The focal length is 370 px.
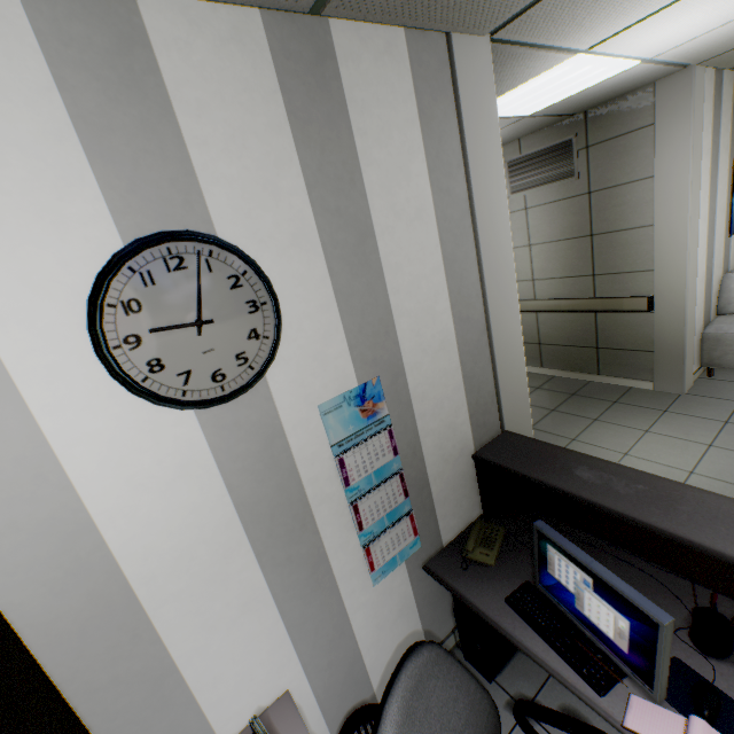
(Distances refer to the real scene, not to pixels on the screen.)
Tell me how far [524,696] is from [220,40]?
128 inches

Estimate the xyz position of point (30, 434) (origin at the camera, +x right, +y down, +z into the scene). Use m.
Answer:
(-0.96, 0.19, 1.05)

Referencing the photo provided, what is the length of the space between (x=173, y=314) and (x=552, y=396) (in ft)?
16.3

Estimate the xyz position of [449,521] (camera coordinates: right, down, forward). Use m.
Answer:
(0.49, 0.91, 2.17)

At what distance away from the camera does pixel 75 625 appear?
1.17 meters

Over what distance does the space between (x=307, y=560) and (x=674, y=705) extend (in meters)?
1.40

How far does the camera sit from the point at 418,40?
1.63 m

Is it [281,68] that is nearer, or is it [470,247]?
[281,68]

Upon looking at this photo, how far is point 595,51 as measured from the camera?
237 cm

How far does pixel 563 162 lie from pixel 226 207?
4.67m

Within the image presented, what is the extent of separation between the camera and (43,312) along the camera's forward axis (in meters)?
1.04

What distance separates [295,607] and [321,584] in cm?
14

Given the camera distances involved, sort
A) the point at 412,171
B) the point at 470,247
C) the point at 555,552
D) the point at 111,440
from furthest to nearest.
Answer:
the point at 470,247 > the point at 412,171 > the point at 555,552 > the point at 111,440

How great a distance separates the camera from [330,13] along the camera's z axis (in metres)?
1.35

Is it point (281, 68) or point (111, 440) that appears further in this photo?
point (281, 68)

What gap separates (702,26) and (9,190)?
12.8ft

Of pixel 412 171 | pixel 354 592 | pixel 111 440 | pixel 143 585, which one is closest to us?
pixel 111 440

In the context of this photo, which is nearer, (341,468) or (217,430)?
(217,430)

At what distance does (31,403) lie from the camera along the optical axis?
1045 mm

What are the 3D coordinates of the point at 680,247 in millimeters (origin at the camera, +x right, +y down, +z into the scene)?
(3279, -1253, 3836)

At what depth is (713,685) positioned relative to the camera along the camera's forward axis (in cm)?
127

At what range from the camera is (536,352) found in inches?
224

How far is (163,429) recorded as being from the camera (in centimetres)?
125
